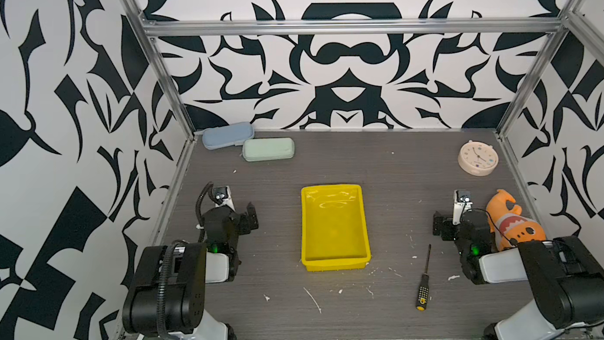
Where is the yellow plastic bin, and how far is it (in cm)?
(335, 236), 97.2 cm
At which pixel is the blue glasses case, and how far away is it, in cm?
(212, 138), 118.1 cm
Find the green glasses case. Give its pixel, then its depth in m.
(272, 147), 1.145 m
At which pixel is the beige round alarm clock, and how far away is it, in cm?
(477, 158), 112.2 cm
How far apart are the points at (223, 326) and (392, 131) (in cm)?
88.2
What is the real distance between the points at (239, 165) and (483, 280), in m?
0.823
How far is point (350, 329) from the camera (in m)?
0.806
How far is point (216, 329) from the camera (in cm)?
63.1
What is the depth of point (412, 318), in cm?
82.2
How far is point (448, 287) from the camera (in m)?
0.870
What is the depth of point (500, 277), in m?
0.649
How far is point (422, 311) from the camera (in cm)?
82.5
